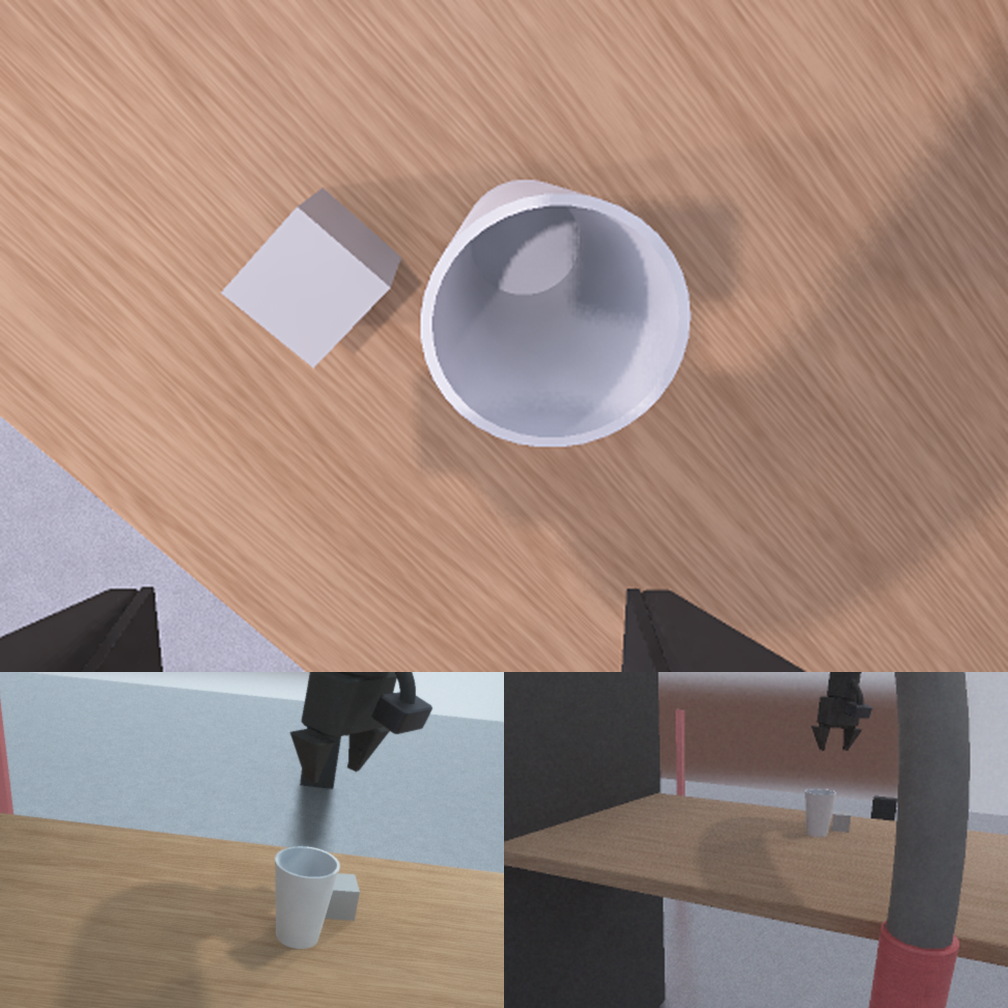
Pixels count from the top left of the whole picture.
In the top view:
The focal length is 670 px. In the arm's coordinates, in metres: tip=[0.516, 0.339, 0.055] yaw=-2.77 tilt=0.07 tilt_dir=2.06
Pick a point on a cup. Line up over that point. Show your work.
Cup: at (553, 317)
Spot straight below the gripper: (429, 357)
Gap right in the image ≈ 0.042 m
Gap up in the image ≈ -0.014 m (measured in the arm's xy plane; from this camera angle, the point appears above the landing spot)
Image right, in the arm's axes = (cos(yaw), sin(yaw)) = (cos(-2.77), sin(-2.77)) = (-0.932, -0.363)
Image up, in the arm's axes = (-sin(yaw), cos(yaw)) = (0.363, -0.932)
Move = gap right × image right + gap up × image up = 0.042 × (-0.932, -0.363) + (-0.014) × (0.363, -0.932) = (-0.044, -0.002) m
New position = tip + move = (0.516, 0.339) + (-0.044, -0.002) = (0.472, 0.337) m
Distance to move = √((-0.044)² + (-0.002)²) = 0.044 m
Lined up already (within 0.02 m)? 0.044 ≥ 0.02, so no
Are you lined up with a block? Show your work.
Block: at (315, 277)
Spot straight below the gripper: (429, 357)
Gap right in the image ≈ -0.042 m
Gap up in the image ≈ 0.005 m
Image right, in the arm's axes = (cos(yaw), sin(yaw)) = (cos(-2.77), sin(-2.77)) = (-0.932, -0.363)
Image up, in the arm's axes = (-sin(yaw), cos(yaw)) = (0.363, -0.932)
Move = gap right × image right + gap up × image up = -0.042 × (-0.932, -0.363) + 0.005 × (0.363, -0.932) = (0.041, 0.011) m
New position = tip + move = (0.516, 0.339) + (0.041, 0.011) = (0.557, 0.350) m
Distance to move = √(0.041² + 0.011²) = 0.042 m
Lined up (within 0.02 m)? 0.042 ≥ 0.02, so no
